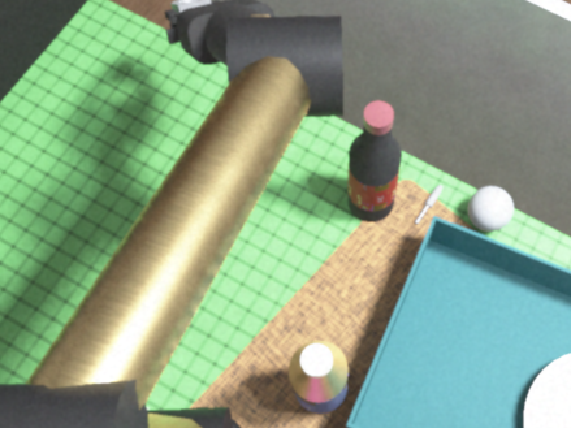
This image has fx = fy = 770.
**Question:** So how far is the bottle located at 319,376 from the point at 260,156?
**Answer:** 28cm.

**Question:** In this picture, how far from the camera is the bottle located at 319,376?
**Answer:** 73cm.

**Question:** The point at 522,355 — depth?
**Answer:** 89cm.

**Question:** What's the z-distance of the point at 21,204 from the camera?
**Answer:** 102cm.

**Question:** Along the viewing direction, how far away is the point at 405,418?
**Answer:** 88cm.

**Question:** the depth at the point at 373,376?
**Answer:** 90cm.

